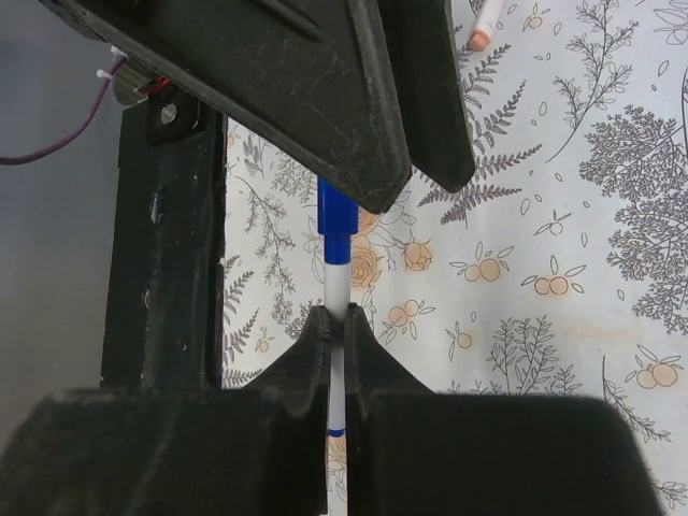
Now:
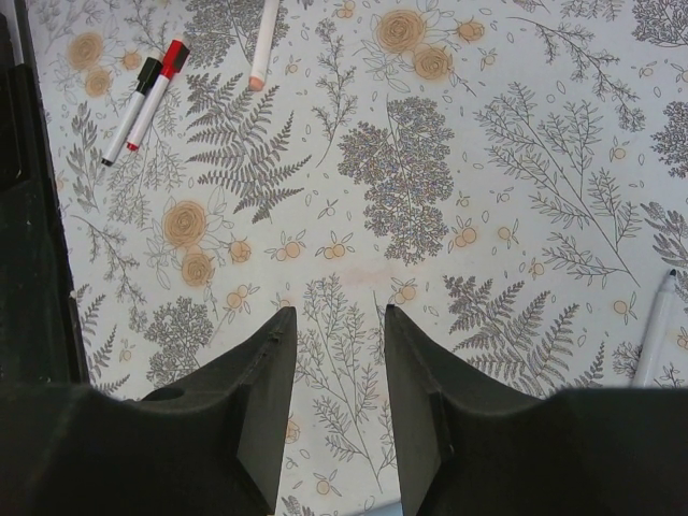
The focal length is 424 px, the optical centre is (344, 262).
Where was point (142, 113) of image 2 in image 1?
hidden
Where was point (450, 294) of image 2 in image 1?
out of view
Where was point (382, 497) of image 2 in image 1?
out of view
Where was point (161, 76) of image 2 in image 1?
hidden
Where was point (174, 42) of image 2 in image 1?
out of view
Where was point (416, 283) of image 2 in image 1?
[681, 364]
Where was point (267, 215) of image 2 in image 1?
[462, 217]
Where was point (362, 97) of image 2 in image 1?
[641, 68]
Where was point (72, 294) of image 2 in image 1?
[222, 261]
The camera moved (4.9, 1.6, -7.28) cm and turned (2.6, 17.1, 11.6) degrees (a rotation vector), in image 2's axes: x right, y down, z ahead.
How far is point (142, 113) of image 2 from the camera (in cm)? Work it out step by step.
In image 1: hidden, so can't triangulate
Depth by eye ≈ 36.8 cm
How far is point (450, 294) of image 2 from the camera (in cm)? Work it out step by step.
In image 1: out of view, so can't triangulate
Depth by eye ≈ 29.9 cm
